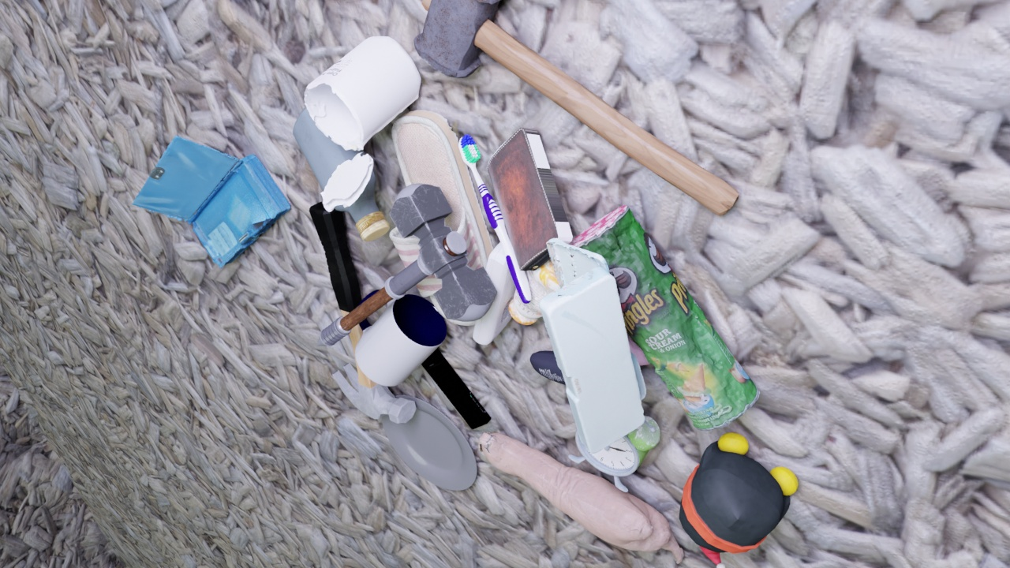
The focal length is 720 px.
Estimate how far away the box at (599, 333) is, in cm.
67.0
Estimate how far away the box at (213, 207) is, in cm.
103.1
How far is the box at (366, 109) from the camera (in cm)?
72.0
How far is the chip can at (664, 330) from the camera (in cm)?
68.3
